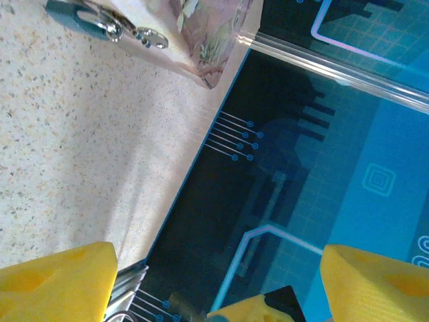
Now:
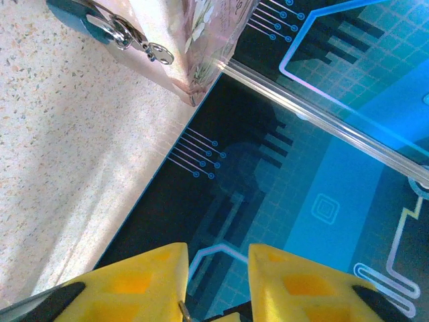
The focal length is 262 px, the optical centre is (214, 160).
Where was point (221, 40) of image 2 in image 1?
[226, 12]
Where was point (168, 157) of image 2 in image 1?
[205, 144]
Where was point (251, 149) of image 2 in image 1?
[289, 125]
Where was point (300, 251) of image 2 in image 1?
[353, 226]
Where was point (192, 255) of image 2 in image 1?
[238, 238]
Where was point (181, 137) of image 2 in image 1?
[216, 121]
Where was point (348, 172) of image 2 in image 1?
[403, 137]
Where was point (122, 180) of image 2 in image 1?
[159, 171]
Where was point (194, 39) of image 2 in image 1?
[188, 16]
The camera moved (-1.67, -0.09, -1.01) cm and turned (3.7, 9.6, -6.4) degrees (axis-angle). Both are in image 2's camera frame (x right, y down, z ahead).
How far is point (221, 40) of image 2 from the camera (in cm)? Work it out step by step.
Same point in image 1: (226, 12)
Lens distortion: small
Without the rotation = (226, 12) rotated by (-3.7, -9.6, 6.4) degrees = (197, 33)
Disparity in x = 197 − 221 = -24 px
Pixels from centre = 197 − 214 = -17 px
Depth = (focal length × move right − pixels from centre × move ahead) / disparity = (262 × (-1.67) − (-17) × (-1.01)) / (-24) = (-437.54 − 17.17) / (-24) = -454.71 / (-24) = 18.9 cm
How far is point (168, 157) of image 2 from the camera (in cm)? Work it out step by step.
Same point in image 1: (205, 144)
Lens distortion: small
Without the rotation = (205, 144) rotated by (-3.7, -9.6, 6.4) degrees = (161, 157)
Disparity in x = 161 − 168 = -7 px, too small to triangulate
Estimated depth ≈ 75.4 cm
